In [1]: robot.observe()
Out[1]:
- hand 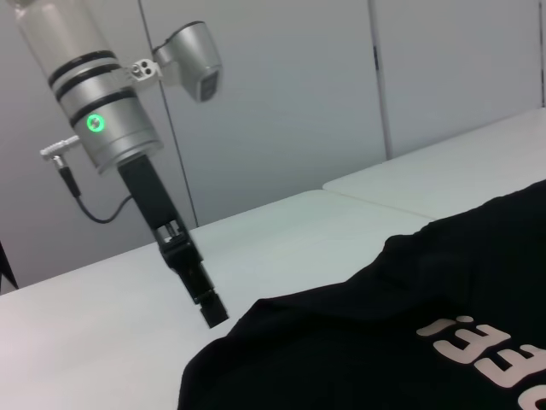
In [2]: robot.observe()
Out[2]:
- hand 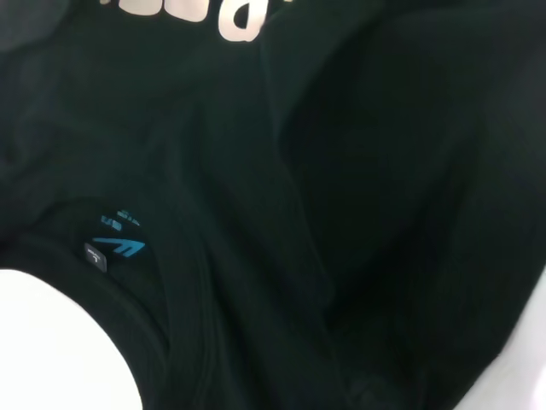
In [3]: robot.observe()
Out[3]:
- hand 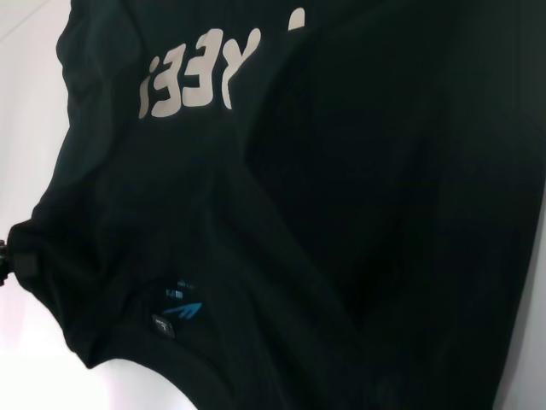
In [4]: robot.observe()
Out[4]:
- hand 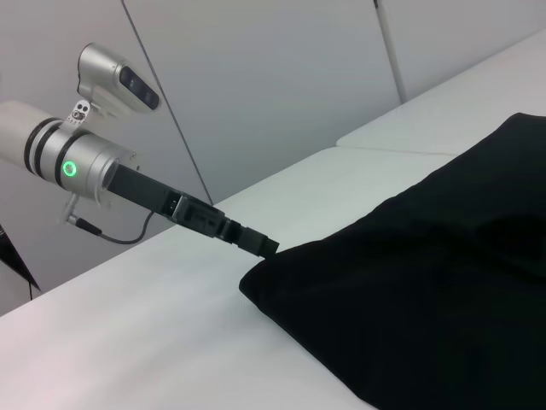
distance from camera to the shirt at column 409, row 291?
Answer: From the lens, the shirt at column 409, row 291 is about 390 mm away.
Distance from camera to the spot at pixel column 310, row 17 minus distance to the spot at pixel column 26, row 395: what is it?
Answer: Taking the spot at pixel column 26, row 395 as the reference, the spot at pixel column 310, row 17 is farther away by 391 mm.
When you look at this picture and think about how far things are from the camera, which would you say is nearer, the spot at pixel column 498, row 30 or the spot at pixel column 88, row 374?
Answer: Measured from the camera, the closer of the spot at pixel column 498, row 30 and the spot at pixel column 88, row 374 is the spot at pixel column 88, row 374.
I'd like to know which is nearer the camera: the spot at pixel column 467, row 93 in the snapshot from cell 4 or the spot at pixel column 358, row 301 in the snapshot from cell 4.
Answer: Between the spot at pixel column 467, row 93 in the snapshot from cell 4 and the spot at pixel column 358, row 301 in the snapshot from cell 4, the one closer to the camera is the spot at pixel column 358, row 301 in the snapshot from cell 4.
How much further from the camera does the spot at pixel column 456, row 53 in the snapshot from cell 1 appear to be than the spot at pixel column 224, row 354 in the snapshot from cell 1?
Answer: From the viewpoint, the spot at pixel column 456, row 53 in the snapshot from cell 1 is farther than the spot at pixel column 224, row 354 in the snapshot from cell 1 by approximately 595 mm.
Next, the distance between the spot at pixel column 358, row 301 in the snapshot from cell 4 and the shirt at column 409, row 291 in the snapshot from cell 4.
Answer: From the spot at pixel column 358, row 301 in the snapshot from cell 4 to the shirt at column 409, row 291 in the snapshot from cell 4 it is 39 mm.
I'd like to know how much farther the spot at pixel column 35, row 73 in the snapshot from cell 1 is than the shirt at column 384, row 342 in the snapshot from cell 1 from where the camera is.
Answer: The difference in camera distance, the spot at pixel column 35, row 73 in the snapshot from cell 1 minus the shirt at column 384, row 342 in the snapshot from cell 1, is 386 mm.
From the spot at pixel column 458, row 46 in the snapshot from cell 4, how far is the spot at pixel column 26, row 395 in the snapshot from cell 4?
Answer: The direct distance between the spot at pixel column 458, row 46 in the snapshot from cell 4 and the spot at pixel column 26, row 395 in the snapshot from cell 4 works out to 901 mm.
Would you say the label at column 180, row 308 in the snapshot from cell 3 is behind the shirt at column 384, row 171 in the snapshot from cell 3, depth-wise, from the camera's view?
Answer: Yes
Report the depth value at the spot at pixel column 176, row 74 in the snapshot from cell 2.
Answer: In camera coordinates, the spot at pixel column 176, row 74 in the snapshot from cell 2 has a depth of 305 mm.
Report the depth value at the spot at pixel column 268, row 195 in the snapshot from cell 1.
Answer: The picture puts the spot at pixel column 268, row 195 in the snapshot from cell 1 at a depth of 954 mm.
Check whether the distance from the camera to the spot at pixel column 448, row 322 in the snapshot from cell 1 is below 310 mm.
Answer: No
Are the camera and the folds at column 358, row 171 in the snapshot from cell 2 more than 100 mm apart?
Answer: Yes
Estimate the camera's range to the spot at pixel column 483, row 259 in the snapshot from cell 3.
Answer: Seen from the camera, the spot at pixel column 483, row 259 in the snapshot from cell 3 lies at a depth of 197 mm.
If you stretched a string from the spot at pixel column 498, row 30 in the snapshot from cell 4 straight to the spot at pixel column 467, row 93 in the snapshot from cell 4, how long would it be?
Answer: The actual distance between the spot at pixel column 498, row 30 in the snapshot from cell 4 and the spot at pixel column 467, row 93 in the snapshot from cell 4 is close to 264 mm.
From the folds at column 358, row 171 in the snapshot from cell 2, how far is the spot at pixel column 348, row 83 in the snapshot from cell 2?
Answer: A string stretched from the folds at column 358, row 171 in the snapshot from cell 2 to the spot at pixel column 348, row 83 in the snapshot from cell 2 would measure 36 mm.
